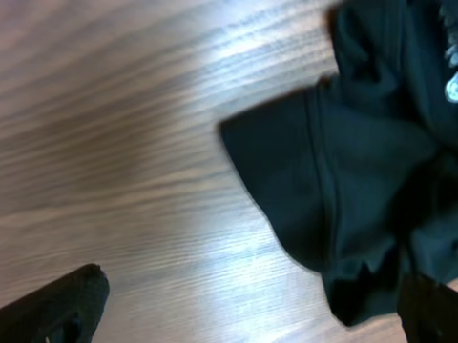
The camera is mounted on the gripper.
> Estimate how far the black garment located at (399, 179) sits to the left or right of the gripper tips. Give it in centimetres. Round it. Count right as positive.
10
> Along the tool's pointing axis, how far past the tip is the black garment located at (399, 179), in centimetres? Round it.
11
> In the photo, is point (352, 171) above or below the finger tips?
above
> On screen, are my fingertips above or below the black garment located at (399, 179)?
below
